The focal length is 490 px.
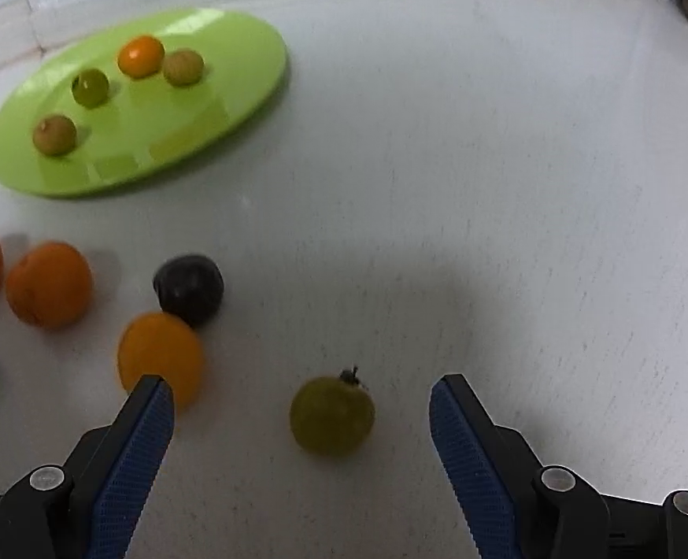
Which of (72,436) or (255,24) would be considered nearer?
(72,436)

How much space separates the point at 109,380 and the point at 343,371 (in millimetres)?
95

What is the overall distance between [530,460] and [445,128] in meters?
0.217

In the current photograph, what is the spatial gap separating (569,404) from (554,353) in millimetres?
22

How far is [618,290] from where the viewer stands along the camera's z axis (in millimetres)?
196

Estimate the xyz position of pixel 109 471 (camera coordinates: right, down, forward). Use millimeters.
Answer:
(-41, 35, 74)

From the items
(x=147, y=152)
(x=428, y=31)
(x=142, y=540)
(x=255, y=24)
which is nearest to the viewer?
(x=142, y=540)

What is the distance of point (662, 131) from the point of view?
0.867 ft

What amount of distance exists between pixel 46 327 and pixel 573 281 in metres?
0.229

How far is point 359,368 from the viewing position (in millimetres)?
180

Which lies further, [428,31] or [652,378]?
[428,31]

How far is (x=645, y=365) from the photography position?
174 millimetres

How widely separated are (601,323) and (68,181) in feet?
0.888

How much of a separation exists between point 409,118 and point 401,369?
155mm

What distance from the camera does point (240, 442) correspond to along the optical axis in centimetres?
16.3

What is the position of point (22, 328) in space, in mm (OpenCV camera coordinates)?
(-150, 25, 190)

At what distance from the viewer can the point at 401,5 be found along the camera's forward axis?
14.42 inches

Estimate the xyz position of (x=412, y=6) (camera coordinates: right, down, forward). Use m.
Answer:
(0.063, -0.232, 0.365)

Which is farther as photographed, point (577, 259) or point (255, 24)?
point (255, 24)

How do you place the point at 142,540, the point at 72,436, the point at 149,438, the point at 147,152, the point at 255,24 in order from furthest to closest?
the point at 255,24 → the point at 147,152 → the point at 72,436 → the point at 142,540 → the point at 149,438

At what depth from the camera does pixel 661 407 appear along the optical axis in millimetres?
163

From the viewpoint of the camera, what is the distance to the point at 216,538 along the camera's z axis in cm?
14.2

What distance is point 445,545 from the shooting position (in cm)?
14.1
